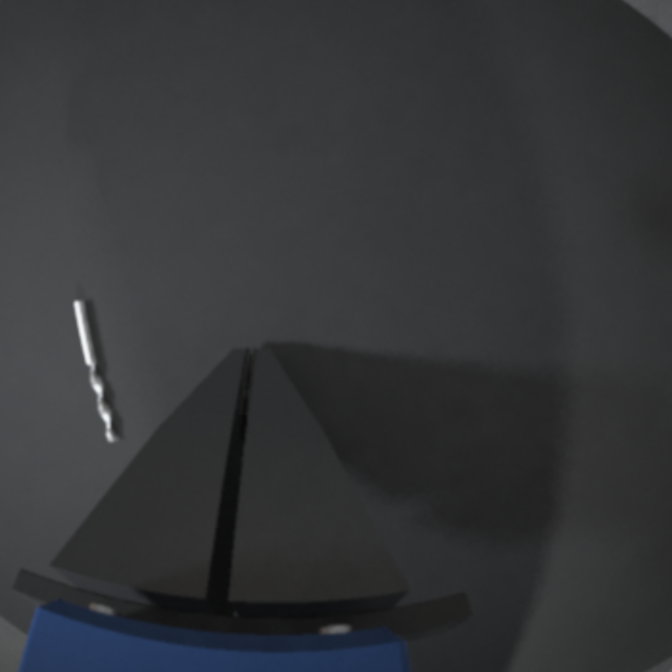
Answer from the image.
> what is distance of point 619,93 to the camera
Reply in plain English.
Somewhere near 5.2 inches.
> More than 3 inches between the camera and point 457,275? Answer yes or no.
Yes.
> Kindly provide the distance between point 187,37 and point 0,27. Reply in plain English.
6.6 inches or so.
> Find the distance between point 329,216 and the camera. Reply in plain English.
Somewhere near 4.9 inches.
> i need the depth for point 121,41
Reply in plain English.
I'd estimate 4.4 inches.
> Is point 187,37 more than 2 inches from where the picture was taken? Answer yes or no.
Yes.
